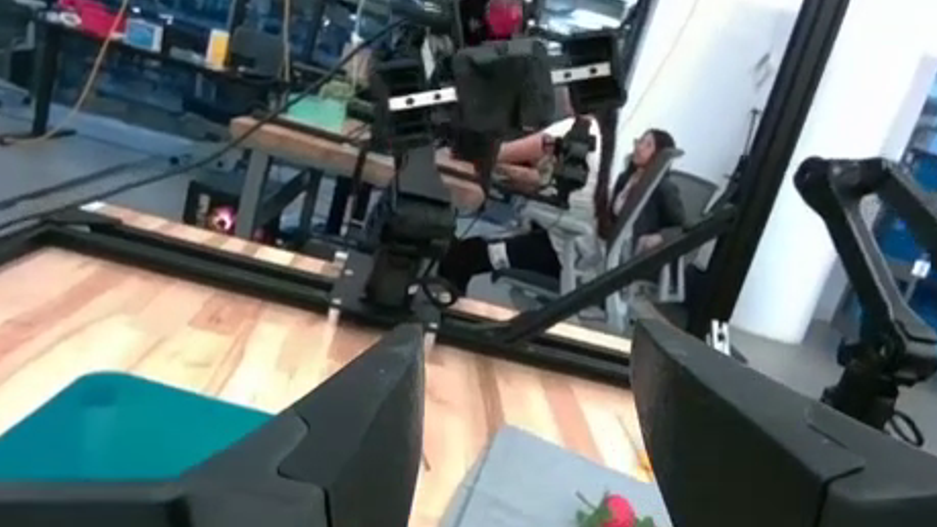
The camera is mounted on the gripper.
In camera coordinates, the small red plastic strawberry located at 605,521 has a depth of 46.9 cm.
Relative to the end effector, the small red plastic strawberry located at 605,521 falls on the right.
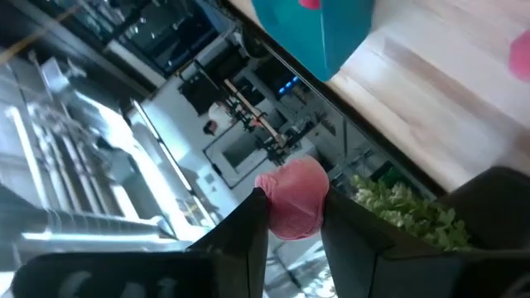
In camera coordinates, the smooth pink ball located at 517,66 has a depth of 16.4 cm.
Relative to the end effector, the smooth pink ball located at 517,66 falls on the right.
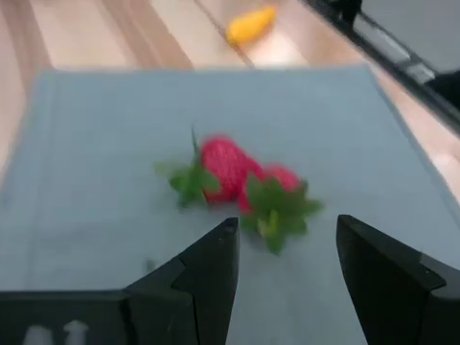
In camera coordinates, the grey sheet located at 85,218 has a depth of 14.9 cm.
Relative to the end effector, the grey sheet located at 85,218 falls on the left.
